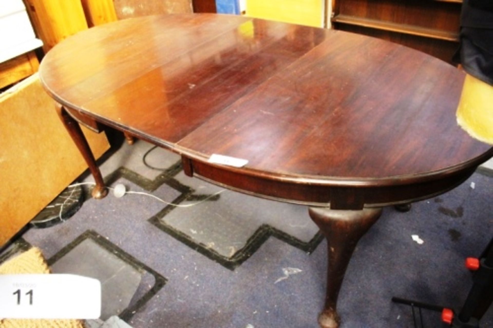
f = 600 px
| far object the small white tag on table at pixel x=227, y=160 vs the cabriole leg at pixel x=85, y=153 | The cabriole leg |
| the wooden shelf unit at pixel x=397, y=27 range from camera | 3.74 metres |
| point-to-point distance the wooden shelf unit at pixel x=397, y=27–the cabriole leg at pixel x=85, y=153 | 2.05 metres |
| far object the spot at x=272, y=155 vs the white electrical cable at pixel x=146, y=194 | The white electrical cable at pixel x=146, y=194 |
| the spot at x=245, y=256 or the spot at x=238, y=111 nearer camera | The spot at x=238, y=111 |
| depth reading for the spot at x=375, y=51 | 2.75 metres |
